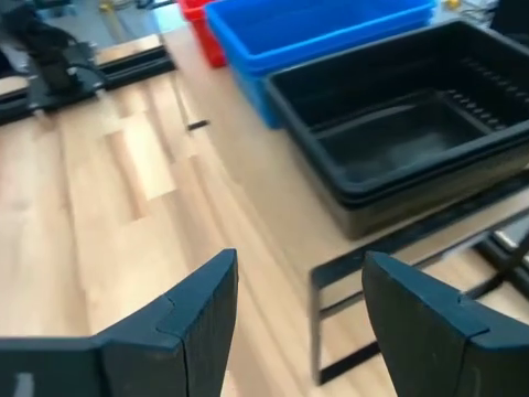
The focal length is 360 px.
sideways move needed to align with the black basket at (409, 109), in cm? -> In the left-right direction, the black basket at (409, 109) is displaced from the claw by 9.4 cm to the right.
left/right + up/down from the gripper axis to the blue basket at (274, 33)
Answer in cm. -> To line the gripper up with the blue basket at (274, 33) in its own frame, it should move 0.8 cm to the left and 8.6 cm up.
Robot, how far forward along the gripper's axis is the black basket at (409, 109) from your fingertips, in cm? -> The approach depth from the fingertips to the black basket at (409, 109) is about 18.4 cm.
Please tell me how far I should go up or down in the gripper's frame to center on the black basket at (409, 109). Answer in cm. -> In the gripper's own frame, the vertical correction needed to align with the black basket at (409, 109) is 2.5 cm up.
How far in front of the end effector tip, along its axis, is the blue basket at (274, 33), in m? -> Projected onto the approach axis, the distance from the fingertips to the blue basket at (274, 33) comes to 0.280 m.
